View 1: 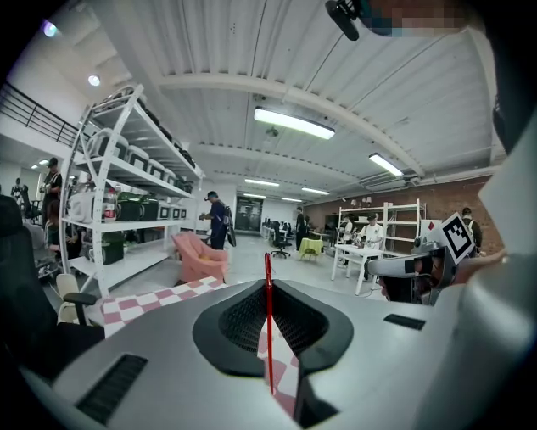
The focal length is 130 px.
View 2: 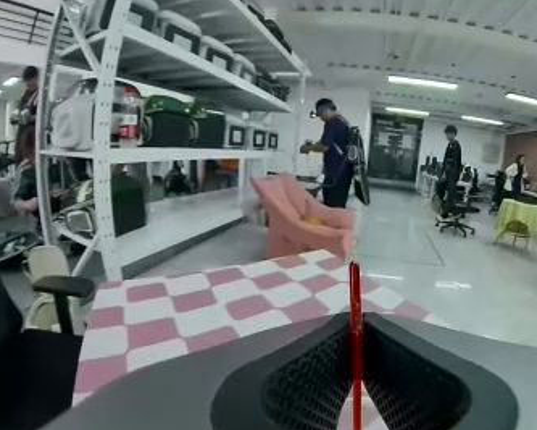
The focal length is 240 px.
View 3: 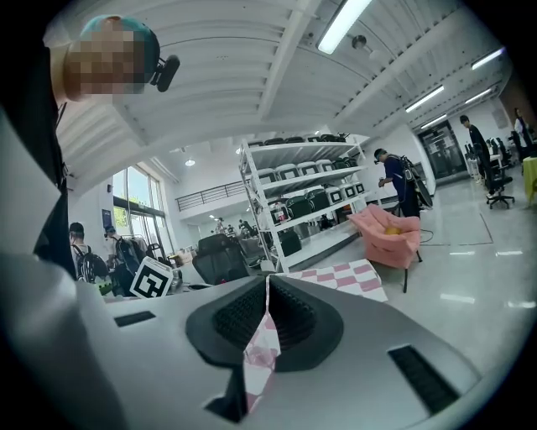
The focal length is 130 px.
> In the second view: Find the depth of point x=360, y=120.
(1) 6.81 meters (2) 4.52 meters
2
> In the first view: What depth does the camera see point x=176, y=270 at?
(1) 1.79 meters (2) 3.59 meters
1
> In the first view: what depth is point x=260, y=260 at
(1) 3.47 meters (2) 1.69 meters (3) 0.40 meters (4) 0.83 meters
1
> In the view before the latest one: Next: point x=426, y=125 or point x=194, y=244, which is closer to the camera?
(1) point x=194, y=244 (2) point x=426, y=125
1
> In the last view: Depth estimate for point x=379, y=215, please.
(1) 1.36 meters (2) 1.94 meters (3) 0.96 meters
1
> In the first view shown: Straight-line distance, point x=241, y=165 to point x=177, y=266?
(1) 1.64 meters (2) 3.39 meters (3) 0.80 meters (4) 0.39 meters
2
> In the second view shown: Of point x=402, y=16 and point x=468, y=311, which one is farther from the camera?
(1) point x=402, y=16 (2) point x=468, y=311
1
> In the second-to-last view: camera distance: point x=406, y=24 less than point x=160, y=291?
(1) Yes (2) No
2
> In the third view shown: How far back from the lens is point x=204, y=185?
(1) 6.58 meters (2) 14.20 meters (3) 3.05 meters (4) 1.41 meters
1
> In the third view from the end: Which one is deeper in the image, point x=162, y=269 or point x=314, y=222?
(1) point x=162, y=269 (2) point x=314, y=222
2
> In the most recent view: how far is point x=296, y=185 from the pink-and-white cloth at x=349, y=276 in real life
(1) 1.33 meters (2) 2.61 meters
1
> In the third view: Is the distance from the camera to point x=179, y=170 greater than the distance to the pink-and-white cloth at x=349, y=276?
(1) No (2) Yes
2
